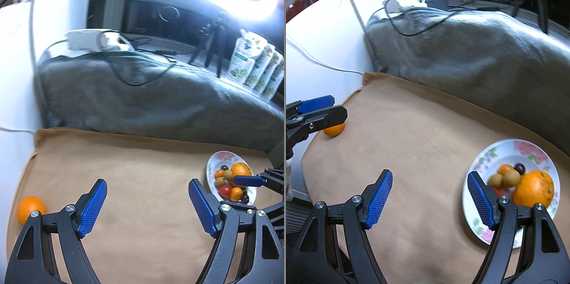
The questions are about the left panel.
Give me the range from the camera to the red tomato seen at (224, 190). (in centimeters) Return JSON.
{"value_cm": 25.1}

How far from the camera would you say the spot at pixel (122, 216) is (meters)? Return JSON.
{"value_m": 0.228}

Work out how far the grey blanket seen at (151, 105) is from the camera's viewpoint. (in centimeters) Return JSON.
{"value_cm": 27.2}

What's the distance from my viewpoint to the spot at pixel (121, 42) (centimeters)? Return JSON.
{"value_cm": 23.5}

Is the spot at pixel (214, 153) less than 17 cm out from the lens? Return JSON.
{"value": false}

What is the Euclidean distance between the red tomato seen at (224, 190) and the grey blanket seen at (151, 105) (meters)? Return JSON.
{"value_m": 0.257}

